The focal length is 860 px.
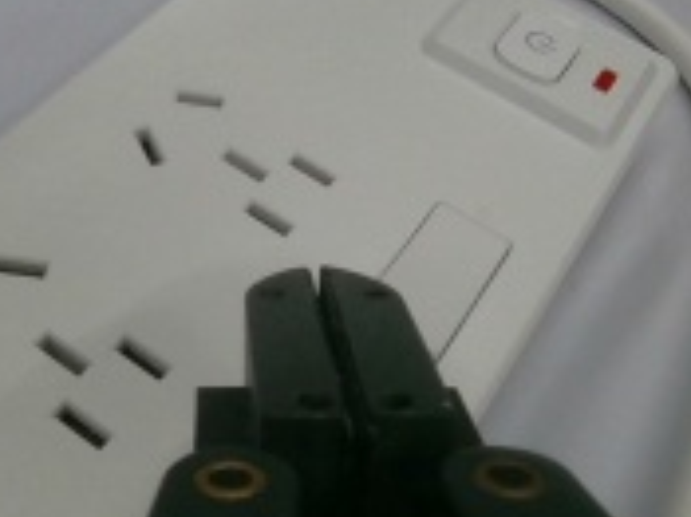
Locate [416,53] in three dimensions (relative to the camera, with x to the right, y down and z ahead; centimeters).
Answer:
(1.2, -3.8, 16.3)

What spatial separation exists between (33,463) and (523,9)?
0.125 metres

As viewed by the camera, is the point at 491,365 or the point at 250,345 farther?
the point at 491,365

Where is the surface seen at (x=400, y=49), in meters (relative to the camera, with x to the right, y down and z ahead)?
(0.010, -0.039, 0.163)

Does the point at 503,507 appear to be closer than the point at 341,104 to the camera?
Yes

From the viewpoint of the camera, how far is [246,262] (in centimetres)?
12.9

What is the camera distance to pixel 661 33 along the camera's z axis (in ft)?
0.700

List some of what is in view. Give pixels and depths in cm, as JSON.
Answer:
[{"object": "power strip", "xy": [41, 309], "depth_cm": 11.7}]

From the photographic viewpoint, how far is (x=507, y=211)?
0.146 metres

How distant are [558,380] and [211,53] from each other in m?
0.085

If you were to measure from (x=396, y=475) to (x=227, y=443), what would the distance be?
0.65 inches

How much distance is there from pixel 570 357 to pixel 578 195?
31 mm

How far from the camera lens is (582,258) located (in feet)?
0.575

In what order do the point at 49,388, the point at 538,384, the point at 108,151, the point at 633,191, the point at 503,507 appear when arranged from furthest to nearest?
1. the point at 633,191
2. the point at 538,384
3. the point at 108,151
4. the point at 49,388
5. the point at 503,507

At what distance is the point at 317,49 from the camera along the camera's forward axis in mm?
159

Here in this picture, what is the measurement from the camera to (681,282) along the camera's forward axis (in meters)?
0.178

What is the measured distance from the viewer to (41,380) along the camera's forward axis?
0.111 m

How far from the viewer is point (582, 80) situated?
0.541ft
